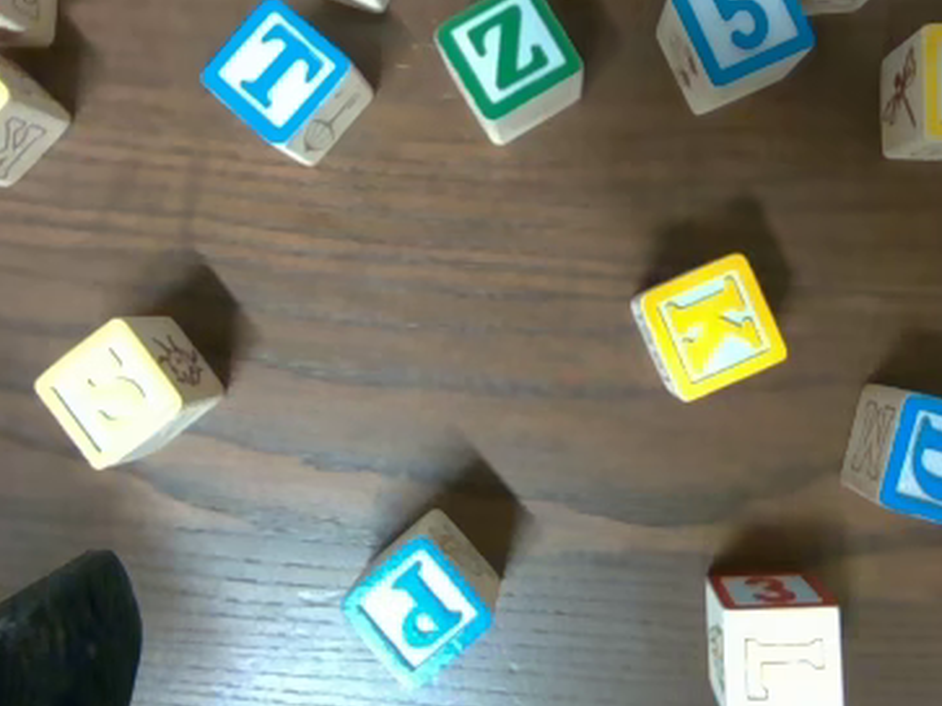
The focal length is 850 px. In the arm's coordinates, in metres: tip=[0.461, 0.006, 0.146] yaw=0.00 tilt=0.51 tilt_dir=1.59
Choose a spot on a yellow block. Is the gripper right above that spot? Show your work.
Yellow block: at (699, 312)
Where the gripper would land: (544, 456)
Error right in the picture ~ 0.040 m
Error up in the picture ~ 0.041 m
Picture right, in the arm's axes = (cos(yaw), sin(yaw)) = (cos(0.00), sin(0.00)) = (1.000, 0.000)
Picture up, in the arm's axes = (-sin(yaw), cos(yaw)) = (0.000, 1.000)
Move = error right * picture right + error up * picture up = 0.040 * (1.000, 0.000) + 0.041 * (0.000, 1.000) = (0.040, 0.041) m
New position = tip + move = (0.461, 0.006) + (0.040, 0.041) = (0.501, 0.047) m
Distance to move = sqrt(0.040**2 + 0.041**2) = 0.057 m
Lined up (within 0.02 m)? 0.057 >= 0.02, so no
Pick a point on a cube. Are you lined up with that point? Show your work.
Cube: at (735, 32)
Where the gripper would land: (544, 456)
Error right in the picture ~ 0.049 m
Error up in the picture ~ 0.114 m
Picture right, in the arm's axes = (cos(yaw), sin(yaw)) = (cos(0.00), sin(0.00)) = (1.000, 0.000)
Picture up, in the arm's axes = (-sin(yaw), cos(yaw)) = (0.000, 1.000)
Move = error right * picture right + error up * picture up = 0.049 * (1.000, 0.000) + 0.114 * (0.000, 1.000) = (0.049, 0.114) m
New position = tip + move = (0.461, 0.006) + (0.049, 0.114) = (0.510, 0.120) m
Distance to move = sqrt(0.049**2 + 0.114**2) = 0.124 m
Lined up (within 0.02 m)? 0.124 >= 0.02, so no
